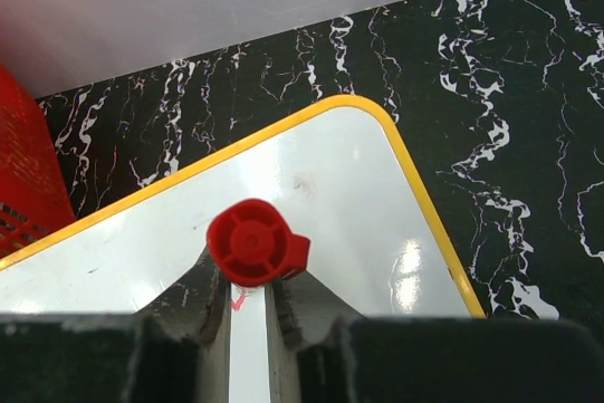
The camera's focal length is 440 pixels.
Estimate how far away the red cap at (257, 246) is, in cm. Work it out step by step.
Physical size ≈ 1.6 cm
Endpoints: (227, 276), (284, 220)
Size in the image = √((284 - 227)² + (276 - 220)²) = 80 px
Depth = focal length × physical size / size in the image = 440 × 1.6 / 80 = 8.8 cm
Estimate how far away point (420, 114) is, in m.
0.412
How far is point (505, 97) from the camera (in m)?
0.390
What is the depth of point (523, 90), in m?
0.386
